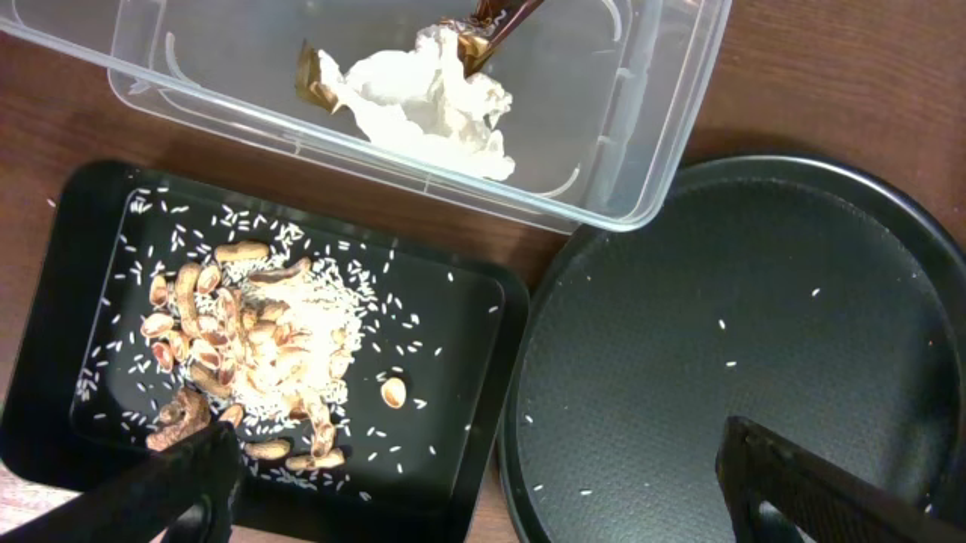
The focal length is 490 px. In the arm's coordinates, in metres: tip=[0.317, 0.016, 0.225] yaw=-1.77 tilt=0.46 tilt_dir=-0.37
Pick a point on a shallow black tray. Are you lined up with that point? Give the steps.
Shallow black tray: at (68, 450)
Spot straight below the gripper: (454, 320)
Error right in the image ≈ -0.239 m
Error up in the image ≈ -0.079 m
Image right, in the arm's axes = (cos(yaw), sin(yaw)) = (cos(-1.77), sin(-1.77)) = (-0.198, -0.980)
Image up, in the arm's axes = (-sin(yaw), cos(yaw)) = (0.980, -0.198)
Move = error right * image right + error up * image up = -0.239 * (-0.198, -0.980) + (-0.079) * (0.980, -0.198) = (-0.030, 0.250) m
New position = tip + move = (0.317, 0.016) + (-0.030, 0.250) = (0.287, 0.266) m
Distance to move = sqrt((-0.030)^2 + 0.250^2) = 0.252 m
Lined up (within 0.02 m)? 0.252 >= 0.02, so no
